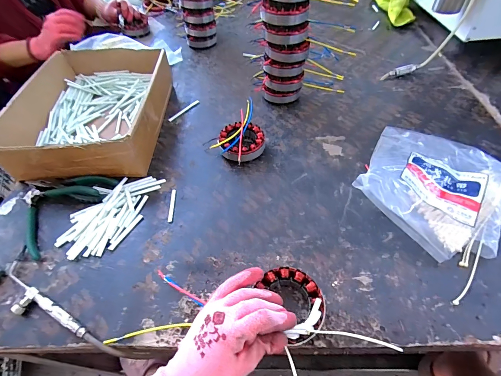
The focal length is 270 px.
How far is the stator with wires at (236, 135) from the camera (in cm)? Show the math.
Edges: (252, 99), (209, 149)
Physical size ≈ 12.6 cm
Size in pixels = √((252 − 209)² + (149 − 99)²) = 66 px
Depth = focal length × physical size ÷ size in pixels = 270 × 12.6 ÷ 66 = 51.5 cm
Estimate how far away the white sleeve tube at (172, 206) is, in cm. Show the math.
Edges: (174, 189), (169, 223)
Physical size ≈ 5.6 cm
Size in pixels = √((174 − 169)² + (223 − 189)²) = 34 px
Depth = focal length × physical size ÷ size in pixels = 270 × 5.6 ÷ 34 = 44.5 cm
